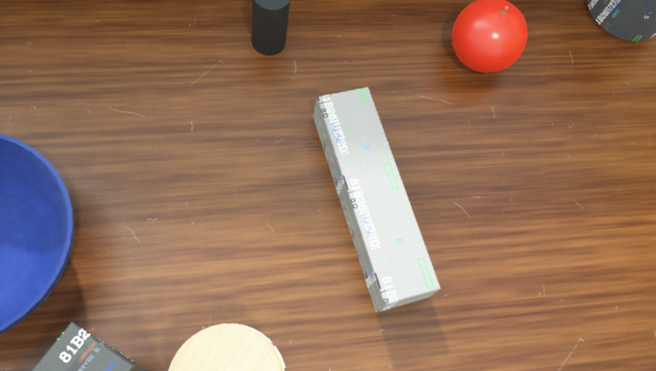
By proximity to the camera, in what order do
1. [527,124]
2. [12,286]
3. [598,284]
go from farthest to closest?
[527,124] → [598,284] → [12,286]

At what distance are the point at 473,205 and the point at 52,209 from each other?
13.69 inches

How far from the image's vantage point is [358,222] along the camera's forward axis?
48.4 cm

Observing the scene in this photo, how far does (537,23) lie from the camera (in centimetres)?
62.6

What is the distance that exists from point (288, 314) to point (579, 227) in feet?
0.888

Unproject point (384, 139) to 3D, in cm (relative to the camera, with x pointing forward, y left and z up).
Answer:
(51.3, -4.7, 3.9)

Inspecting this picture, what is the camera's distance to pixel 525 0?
636 mm

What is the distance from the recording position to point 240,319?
0.479 metres

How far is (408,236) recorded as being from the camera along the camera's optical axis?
1.589 ft

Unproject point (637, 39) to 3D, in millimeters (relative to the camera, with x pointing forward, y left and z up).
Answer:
(623, -315, 149)

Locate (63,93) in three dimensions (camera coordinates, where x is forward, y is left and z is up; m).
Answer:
(0.530, 0.230, 0.080)

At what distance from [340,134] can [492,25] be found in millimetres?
170

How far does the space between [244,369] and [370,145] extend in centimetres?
22.1

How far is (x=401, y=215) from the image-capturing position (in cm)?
49.0

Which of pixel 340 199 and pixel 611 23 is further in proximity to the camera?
pixel 611 23

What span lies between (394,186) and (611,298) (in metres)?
0.214

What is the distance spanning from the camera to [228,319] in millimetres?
478

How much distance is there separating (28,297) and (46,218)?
6.2 cm

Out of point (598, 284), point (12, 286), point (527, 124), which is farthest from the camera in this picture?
point (527, 124)

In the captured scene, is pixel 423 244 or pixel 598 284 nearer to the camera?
pixel 423 244

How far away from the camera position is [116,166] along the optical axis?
1.680 feet

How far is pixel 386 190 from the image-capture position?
49.6 centimetres

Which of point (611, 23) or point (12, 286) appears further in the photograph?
point (611, 23)
